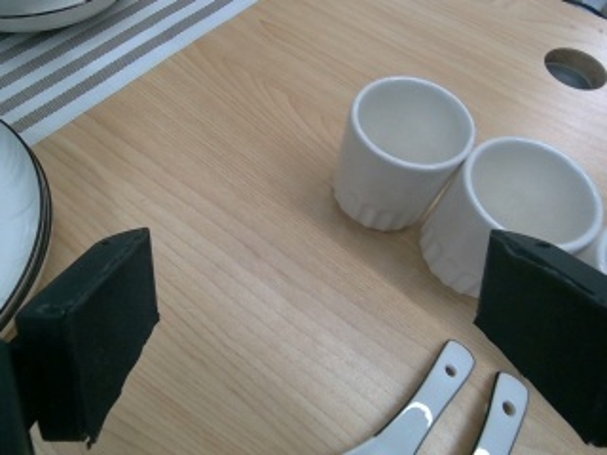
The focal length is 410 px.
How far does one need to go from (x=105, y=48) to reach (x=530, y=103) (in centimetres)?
32.7

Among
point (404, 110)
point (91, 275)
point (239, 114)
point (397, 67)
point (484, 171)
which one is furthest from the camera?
point (397, 67)

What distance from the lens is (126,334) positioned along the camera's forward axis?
7.9 cm

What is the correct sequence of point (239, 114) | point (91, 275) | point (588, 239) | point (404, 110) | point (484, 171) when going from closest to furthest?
point (91, 275) < point (588, 239) < point (484, 171) < point (404, 110) < point (239, 114)

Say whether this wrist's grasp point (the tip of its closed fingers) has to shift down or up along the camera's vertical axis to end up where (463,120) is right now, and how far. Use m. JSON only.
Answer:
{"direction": "up", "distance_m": 0.063}

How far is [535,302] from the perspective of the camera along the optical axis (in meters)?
0.08

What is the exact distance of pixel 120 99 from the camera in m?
0.28

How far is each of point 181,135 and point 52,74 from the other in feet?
0.37

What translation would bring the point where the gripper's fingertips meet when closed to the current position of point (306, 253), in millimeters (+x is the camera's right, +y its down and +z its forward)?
(-1, 7, 129)

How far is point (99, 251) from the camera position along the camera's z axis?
0.270 feet

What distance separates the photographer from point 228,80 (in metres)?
0.30

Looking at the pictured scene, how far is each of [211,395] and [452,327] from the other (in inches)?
5.23

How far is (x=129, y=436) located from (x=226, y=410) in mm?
46

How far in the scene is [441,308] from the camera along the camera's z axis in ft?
0.77

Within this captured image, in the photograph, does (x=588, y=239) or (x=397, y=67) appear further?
(x=397, y=67)

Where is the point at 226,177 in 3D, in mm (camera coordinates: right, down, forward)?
(-49, -32, 260)

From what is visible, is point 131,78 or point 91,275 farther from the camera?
point 131,78

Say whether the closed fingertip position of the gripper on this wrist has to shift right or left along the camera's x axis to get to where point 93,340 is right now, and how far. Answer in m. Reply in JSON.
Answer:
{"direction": "left", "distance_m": 0.038}

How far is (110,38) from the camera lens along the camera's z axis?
311mm

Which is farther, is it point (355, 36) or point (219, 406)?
point (355, 36)

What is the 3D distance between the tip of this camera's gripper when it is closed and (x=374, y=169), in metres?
0.10

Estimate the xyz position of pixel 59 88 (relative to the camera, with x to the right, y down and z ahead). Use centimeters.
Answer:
(-17.4, -9.9, 28.1)

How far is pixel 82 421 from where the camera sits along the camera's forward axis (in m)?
0.06

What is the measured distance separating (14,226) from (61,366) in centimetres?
19.0

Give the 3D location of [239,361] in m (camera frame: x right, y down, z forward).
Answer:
(-0.033, 0.068, 0.208)

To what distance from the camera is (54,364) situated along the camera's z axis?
0.204ft

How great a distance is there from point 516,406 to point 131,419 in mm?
185
